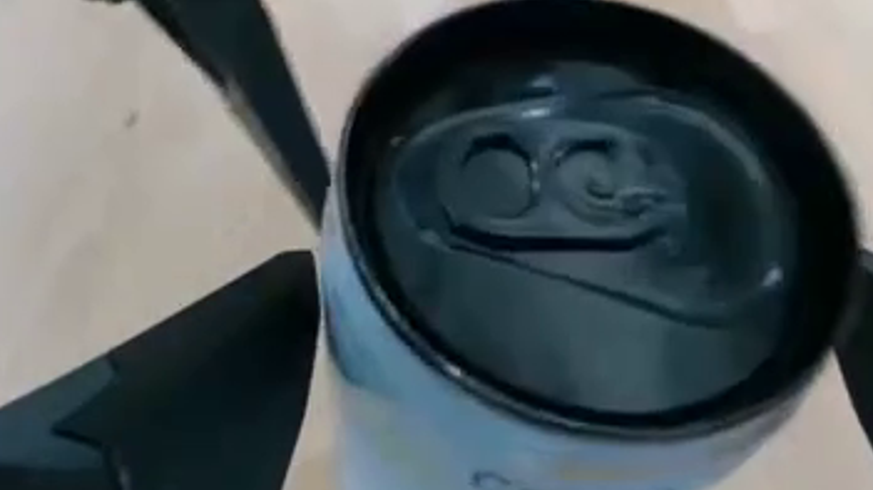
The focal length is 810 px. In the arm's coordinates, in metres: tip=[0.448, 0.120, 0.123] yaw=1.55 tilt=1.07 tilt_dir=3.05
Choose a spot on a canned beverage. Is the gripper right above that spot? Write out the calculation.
Canned beverage: pixel (590, 232)
Going straight down, the gripper lands at: (574, 294)
Error right in the image ~ -0.002 m
Error up in the image ~ -0.003 m
Image right, in the arm's axes = (cos(yaw), sin(yaw)) = (cos(1.55), sin(1.55)) = (0.021, 1.000)
Image up, in the arm's axes = (-sin(yaw), cos(yaw)) = (-1.000, 0.021)
Move = error right * image right + error up * image up = -0.002 * (0.021, 1.000) + (-0.003) * (-1.000, 0.021) = (0.003, -0.002) m
New position = tip + move = (0.448, 0.120) + (0.003, -0.002) = (0.451, 0.118) m
Distance to move = sqrt(0.003**2 + (-0.002)**2) = 0.004 m
Lined up (within 0.02 m)? 0.004 < 0.02, so yes
